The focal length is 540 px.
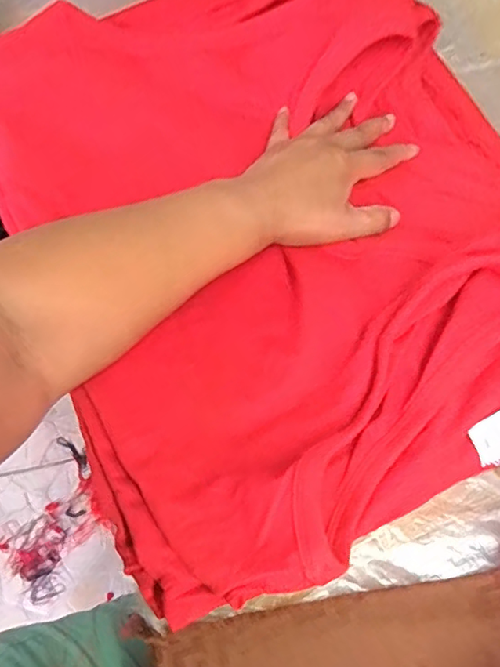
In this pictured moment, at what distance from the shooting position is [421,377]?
0.327 metres

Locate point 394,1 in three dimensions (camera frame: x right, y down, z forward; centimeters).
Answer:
(10.8, -23.9, 46.5)

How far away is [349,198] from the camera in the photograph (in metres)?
0.410

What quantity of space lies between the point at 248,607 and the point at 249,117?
0.372 meters

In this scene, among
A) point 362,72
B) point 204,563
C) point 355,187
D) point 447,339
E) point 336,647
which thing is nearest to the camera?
point 204,563

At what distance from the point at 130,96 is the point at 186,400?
0.244 meters

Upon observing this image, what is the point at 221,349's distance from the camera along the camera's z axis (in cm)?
36.6

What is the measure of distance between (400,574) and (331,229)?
23.8 cm

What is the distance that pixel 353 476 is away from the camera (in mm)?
304

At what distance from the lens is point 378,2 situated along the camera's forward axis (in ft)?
1.510

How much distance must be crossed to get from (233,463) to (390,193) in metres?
0.239

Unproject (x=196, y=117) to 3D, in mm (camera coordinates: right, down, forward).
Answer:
(-42, -161, 464)

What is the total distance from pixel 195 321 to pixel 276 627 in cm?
20.4

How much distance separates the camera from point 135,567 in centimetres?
28.1

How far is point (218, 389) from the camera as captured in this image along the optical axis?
350 mm

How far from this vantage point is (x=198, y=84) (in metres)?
0.471

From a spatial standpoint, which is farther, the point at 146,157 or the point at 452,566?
the point at 146,157

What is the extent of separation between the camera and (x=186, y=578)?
26.5 cm

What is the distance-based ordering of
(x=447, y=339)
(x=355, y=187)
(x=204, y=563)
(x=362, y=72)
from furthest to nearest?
(x=362, y=72) > (x=355, y=187) > (x=447, y=339) > (x=204, y=563)

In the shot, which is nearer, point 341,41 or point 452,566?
point 452,566

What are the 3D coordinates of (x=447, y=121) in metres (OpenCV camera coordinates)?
(0.156, -0.160, 0.474)

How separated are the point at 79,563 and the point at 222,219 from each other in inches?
31.08

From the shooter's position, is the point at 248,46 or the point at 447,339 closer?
the point at 447,339
